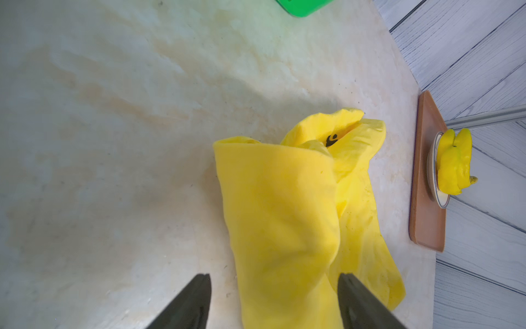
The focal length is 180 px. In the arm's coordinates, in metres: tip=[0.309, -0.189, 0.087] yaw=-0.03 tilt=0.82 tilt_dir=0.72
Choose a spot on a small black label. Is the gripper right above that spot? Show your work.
Small black label: pixel (331, 139)
Going straight down, the gripper lands at: (210, 237)
Offset right in the picture ≈ 0.139 m
Offset up in the picture ≈ 0.089 m
Picture right, in the arm's axes = (cos(yaw), sin(yaw)) = (cos(-0.03), sin(-0.03)) = (1.000, -0.030)
Picture up, in the arm's axes = (-sin(yaw), cos(yaw)) = (0.030, 1.000)
Move = offset right · picture right + offset up · picture up = 0.139 · (1.000, -0.030) + 0.089 · (0.030, 1.000) = (0.142, 0.085) m
Target = tip + move = (0.309, -0.189) + (0.142, 0.085) = (0.451, -0.104) m
Length of the move = √(0.142² + 0.085²) = 0.165 m
Lined up (within 0.02 m)? 0.165 ≥ 0.02, so no
